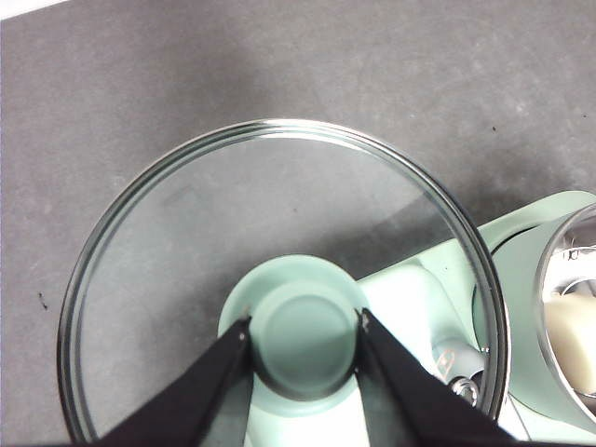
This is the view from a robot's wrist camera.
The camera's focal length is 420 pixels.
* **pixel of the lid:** column 186, row 252
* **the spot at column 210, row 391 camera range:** 8 centimeters
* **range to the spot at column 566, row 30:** 47 centimeters
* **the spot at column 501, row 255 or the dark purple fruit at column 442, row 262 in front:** Not visible
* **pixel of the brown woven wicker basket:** Brown woven wicker basket not visible
